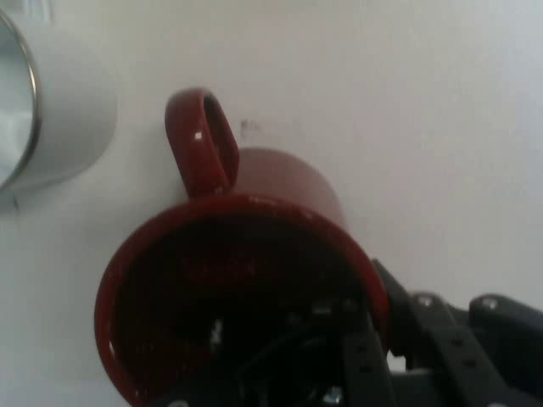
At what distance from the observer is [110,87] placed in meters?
0.256

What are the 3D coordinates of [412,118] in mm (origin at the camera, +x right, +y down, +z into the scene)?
(67, -41, 246)

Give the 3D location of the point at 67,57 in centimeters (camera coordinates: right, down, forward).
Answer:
(-8.6, -6.2, 21.8)

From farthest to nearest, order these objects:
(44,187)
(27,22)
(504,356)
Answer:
(44,187) > (27,22) > (504,356)

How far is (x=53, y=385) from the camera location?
291 millimetres

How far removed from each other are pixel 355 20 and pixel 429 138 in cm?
6.6

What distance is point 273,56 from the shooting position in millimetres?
248

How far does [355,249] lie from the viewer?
14.4 centimetres

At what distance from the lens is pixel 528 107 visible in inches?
9.48

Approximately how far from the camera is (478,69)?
0.240 m

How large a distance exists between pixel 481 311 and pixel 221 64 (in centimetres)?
17.0

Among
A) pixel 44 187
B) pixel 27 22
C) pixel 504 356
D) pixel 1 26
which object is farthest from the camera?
pixel 44 187

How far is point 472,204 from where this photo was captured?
0.251 m

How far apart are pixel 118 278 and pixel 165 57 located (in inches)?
5.53

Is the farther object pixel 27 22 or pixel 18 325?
pixel 18 325

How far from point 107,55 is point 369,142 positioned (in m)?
0.136

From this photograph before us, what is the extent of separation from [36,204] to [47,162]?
0.082 meters

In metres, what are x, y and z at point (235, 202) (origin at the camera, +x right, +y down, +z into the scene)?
(-0.010, 0.000, 0.139)

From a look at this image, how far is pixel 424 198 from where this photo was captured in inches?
9.95

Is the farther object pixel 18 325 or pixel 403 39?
pixel 18 325

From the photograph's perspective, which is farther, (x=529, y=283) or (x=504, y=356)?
(x=529, y=283)

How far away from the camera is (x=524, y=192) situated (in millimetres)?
248

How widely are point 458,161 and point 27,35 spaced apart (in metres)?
0.192
